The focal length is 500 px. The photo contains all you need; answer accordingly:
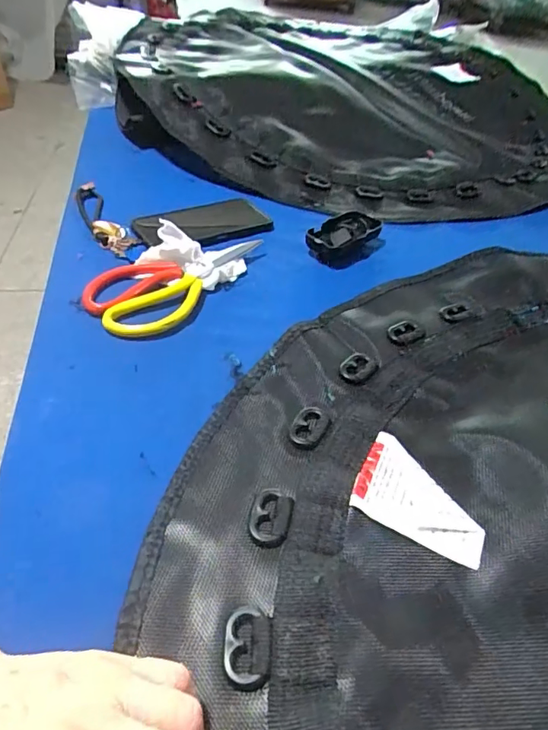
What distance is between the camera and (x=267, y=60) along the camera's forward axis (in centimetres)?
99.2

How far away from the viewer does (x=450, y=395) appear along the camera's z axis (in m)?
0.446

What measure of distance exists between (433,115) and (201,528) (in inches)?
38.74

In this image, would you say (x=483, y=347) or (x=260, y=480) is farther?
(x=483, y=347)

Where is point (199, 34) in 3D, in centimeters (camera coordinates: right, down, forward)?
(-15.3, -67.5, 102.6)

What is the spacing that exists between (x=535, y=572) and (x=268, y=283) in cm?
37.0

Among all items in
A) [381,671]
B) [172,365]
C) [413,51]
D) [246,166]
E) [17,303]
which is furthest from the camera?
[17,303]

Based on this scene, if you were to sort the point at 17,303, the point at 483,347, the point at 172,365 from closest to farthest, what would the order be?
the point at 172,365, the point at 483,347, the point at 17,303

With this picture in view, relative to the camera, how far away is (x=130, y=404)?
1.333ft

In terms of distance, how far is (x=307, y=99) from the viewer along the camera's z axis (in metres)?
0.868

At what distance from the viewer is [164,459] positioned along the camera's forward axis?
373 mm

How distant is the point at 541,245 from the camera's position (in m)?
0.693

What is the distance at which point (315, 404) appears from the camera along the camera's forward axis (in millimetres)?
415

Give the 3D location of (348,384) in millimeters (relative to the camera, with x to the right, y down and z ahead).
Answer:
(65, 17, 438)

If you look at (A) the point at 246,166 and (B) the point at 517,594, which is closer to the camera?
(B) the point at 517,594

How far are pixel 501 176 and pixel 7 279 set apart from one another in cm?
158.1

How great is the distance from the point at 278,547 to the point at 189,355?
0.643 ft

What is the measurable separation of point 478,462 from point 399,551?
4.14 inches

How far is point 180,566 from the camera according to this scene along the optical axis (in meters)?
0.312

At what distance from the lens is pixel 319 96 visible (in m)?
0.889

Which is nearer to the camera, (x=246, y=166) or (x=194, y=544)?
(x=194, y=544)

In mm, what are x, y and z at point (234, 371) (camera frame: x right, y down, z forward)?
(-34, 6, 436)

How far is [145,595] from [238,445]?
0.407ft
